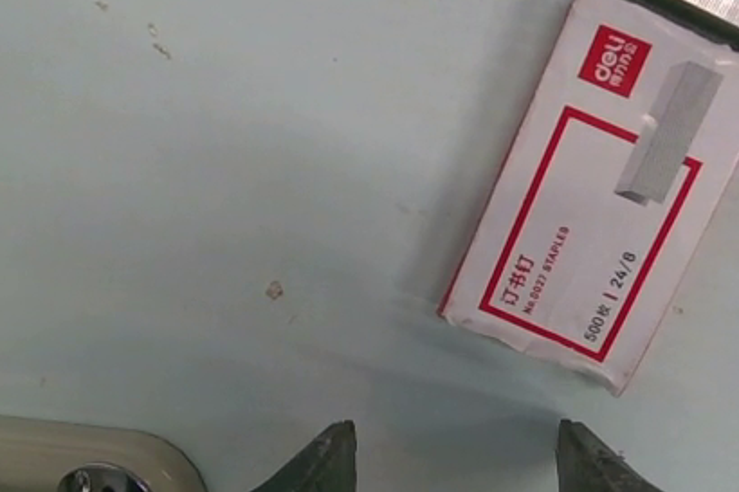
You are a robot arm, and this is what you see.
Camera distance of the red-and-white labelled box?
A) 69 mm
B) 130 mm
B)
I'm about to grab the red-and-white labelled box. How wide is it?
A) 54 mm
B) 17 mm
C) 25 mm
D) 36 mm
D)
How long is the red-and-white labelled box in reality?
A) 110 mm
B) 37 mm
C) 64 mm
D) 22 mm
C)
